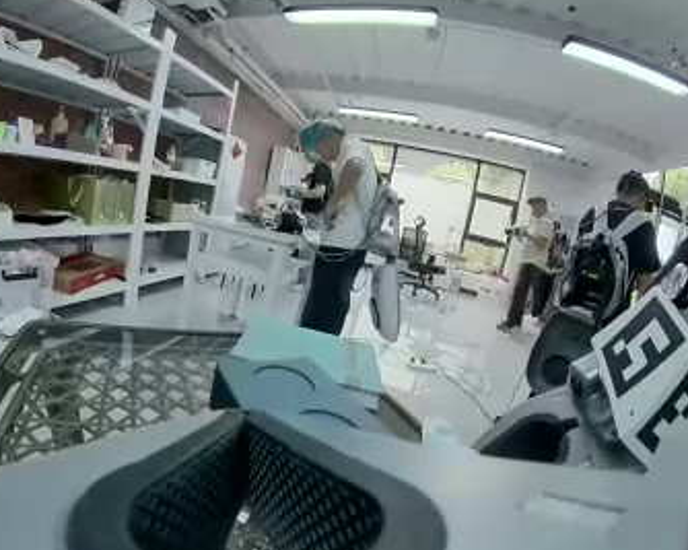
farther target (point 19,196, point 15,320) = point 19,196
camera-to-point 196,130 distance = 2.2 metres
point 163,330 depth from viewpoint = 0.5 metres
